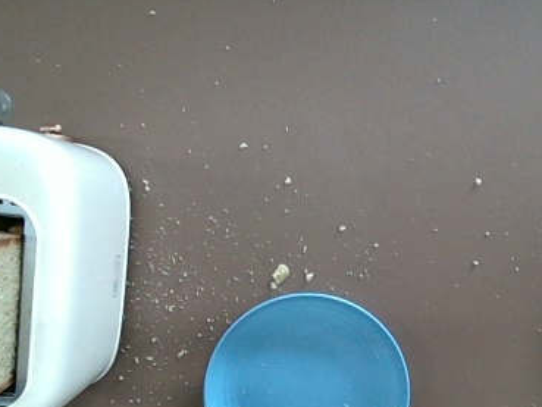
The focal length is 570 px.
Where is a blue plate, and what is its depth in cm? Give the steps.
Pixel: (306, 388)
Edge pixels: (204, 393), (409, 393)
Size in pixels = 409 - 204 = 205 px
True size ≈ 19.6 cm
Depth = focal length * true size / size in pixels = 570 * 19.6 / 205 = 54.5 cm
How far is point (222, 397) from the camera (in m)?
0.556
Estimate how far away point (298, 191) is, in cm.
55.3
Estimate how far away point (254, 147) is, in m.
0.549
